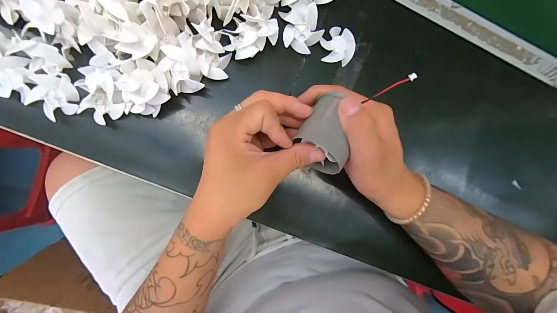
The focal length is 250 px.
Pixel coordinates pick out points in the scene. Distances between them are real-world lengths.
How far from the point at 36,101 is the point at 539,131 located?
0.584 m

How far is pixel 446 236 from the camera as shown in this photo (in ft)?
0.798

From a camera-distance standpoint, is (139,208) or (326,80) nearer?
(326,80)

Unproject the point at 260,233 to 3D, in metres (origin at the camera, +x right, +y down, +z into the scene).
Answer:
(-0.030, 0.128, 0.416)

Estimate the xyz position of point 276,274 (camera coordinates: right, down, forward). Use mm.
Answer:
(-2, 159, 337)

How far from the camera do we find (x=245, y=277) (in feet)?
1.135

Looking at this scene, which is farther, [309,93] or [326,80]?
[326,80]

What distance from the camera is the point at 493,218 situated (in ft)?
0.839

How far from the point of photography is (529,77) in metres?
0.324

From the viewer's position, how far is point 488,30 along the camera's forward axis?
314 millimetres

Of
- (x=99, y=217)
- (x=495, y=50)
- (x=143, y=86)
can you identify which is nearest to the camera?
(x=143, y=86)

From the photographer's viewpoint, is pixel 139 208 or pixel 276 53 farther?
pixel 139 208

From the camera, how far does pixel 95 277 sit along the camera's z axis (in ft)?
1.224

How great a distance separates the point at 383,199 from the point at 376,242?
9.9cm

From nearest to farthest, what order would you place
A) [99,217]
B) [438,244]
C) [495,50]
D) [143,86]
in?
1. [143,86]
2. [438,244]
3. [495,50]
4. [99,217]

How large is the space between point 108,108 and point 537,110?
52.5 cm

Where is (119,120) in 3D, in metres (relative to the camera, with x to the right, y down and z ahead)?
(-0.166, -0.037, 0.262)

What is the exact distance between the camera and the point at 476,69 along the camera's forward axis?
0.315m

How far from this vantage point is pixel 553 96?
331 millimetres

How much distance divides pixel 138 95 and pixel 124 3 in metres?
0.077

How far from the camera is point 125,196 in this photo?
1.237ft

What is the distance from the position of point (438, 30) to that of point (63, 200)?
0.568 m

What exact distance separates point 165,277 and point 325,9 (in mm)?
327
